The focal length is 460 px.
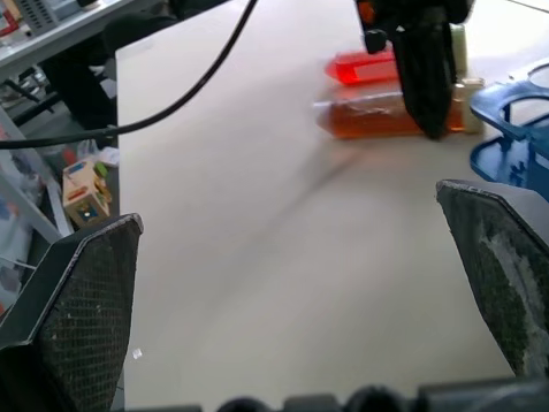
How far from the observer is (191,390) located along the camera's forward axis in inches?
8.35

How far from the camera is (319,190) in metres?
0.301

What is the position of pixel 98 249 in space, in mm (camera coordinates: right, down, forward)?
(-31, 8, 78)

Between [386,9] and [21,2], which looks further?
[21,2]

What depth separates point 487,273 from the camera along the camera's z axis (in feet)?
0.275

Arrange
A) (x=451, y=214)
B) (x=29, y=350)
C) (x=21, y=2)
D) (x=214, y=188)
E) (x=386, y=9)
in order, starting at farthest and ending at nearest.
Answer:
(x=21, y=2)
(x=214, y=188)
(x=386, y=9)
(x=451, y=214)
(x=29, y=350)

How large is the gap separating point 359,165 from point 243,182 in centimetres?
8.3

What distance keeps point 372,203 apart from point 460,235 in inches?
7.31

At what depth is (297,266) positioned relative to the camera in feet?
0.836

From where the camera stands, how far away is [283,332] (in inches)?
8.83

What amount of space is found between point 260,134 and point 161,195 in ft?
0.314

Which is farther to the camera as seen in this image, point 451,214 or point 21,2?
point 21,2

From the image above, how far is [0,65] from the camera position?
102.7 cm

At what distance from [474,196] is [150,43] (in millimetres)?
656

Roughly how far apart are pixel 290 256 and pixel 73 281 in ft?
0.654

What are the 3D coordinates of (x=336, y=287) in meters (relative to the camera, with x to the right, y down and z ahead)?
(0.032, 0.042, 0.237)

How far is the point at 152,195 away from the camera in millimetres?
350

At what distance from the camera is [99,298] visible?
0.249ft

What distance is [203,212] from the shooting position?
315mm

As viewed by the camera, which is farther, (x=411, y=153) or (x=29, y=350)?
(x=411, y=153)

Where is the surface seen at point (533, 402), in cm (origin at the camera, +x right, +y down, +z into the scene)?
(2.5, 1.9, 4.5)

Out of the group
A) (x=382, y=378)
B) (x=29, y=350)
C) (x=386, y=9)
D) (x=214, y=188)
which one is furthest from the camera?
(x=214, y=188)

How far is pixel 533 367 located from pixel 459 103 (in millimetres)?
241
